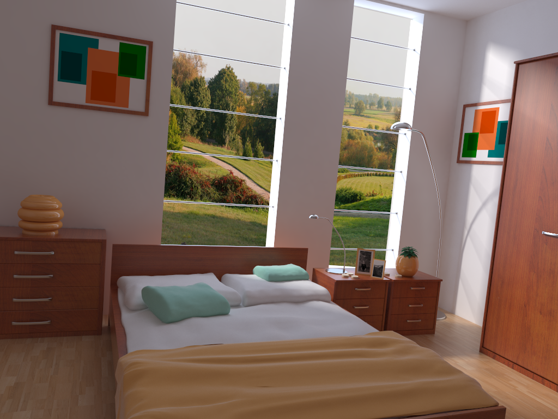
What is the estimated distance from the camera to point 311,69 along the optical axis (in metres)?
3.83

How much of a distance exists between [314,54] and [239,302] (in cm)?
206

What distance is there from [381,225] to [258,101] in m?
2.19

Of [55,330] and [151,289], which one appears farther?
[55,330]

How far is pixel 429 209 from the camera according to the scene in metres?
4.39

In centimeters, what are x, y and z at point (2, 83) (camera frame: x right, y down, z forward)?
(-177, -80, 309)

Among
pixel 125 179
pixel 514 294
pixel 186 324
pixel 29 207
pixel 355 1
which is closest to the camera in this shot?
pixel 186 324

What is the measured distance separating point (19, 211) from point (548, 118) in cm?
329

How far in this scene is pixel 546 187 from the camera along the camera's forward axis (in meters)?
2.95

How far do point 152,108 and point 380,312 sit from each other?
7.17 ft

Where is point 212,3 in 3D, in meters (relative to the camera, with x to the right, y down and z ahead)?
(-0.76, -2.36, 5.54)

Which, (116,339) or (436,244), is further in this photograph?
(436,244)

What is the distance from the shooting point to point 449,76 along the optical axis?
14.1 feet

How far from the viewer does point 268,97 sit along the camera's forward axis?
585 cm

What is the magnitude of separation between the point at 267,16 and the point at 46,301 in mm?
4196

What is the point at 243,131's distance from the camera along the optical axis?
5819mm

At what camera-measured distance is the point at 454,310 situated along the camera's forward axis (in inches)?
168

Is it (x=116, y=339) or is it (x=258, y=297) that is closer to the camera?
(x=116, y=339)

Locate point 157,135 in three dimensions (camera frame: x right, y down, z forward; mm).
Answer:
(-874, -530, 3468)

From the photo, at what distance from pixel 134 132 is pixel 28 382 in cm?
174

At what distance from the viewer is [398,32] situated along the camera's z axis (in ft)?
19.5

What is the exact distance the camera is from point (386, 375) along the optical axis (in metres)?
2.06

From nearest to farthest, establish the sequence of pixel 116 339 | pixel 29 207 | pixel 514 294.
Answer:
pixel 116 339 < pixel 29 207 < pixel 514 294
